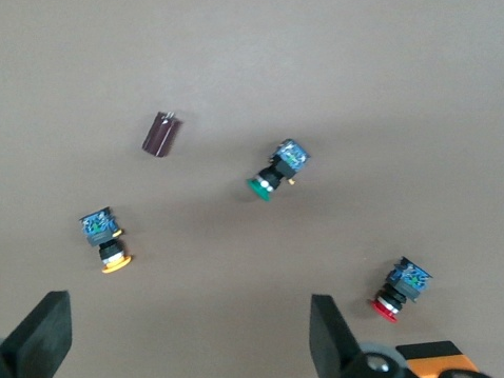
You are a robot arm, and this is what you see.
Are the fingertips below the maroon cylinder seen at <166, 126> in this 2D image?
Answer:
yes
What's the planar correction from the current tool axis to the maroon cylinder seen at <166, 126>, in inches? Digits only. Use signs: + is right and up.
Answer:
[-2.1, 2.1]
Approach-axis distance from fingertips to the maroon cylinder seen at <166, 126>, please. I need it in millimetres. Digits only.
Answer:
344
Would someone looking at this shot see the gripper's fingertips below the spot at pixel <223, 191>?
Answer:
yes
